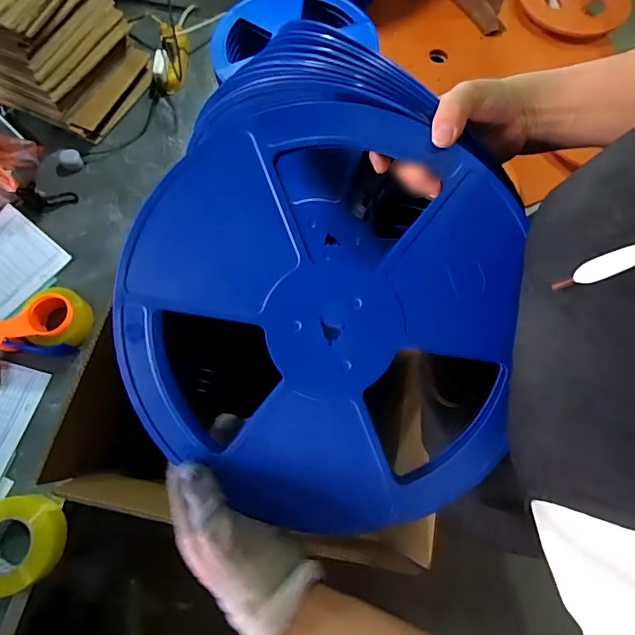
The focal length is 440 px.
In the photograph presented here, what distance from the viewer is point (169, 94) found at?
1.02 m

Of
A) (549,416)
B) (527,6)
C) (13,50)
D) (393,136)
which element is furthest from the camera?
(527,6)

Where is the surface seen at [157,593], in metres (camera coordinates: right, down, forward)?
(-0.409, 0.704, 1.173)

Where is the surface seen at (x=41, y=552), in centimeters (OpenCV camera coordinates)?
(-42.6, 36.1, 70.6)

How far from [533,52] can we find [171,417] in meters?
1.17

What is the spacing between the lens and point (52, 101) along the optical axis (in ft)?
2.87

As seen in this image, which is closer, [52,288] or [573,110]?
[573,110]

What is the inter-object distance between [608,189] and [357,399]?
210 millimetres

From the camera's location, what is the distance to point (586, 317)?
22.9 centimetres

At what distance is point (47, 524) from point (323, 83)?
790mm

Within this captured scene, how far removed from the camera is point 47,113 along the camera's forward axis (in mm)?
940

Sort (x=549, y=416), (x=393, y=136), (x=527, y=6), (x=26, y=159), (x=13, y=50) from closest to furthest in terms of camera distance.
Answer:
(x=549, y=416), (x=393, y=136), (x=13, y=50), (x=26, y=159), (x=527, y=6)

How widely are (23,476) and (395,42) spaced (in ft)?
3.90

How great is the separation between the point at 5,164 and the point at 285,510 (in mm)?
925

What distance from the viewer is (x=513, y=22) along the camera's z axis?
3.284 ft

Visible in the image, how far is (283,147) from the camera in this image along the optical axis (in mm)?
304

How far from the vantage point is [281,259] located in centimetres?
32.1

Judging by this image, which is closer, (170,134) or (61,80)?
(61,80)

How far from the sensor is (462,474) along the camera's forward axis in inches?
13.59

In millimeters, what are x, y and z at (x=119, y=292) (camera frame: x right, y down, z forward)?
(-149, -20, 332)

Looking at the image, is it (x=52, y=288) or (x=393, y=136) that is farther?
(x=52, y=288)

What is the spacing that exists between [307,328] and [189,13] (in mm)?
1187

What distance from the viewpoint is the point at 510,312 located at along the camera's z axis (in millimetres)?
317
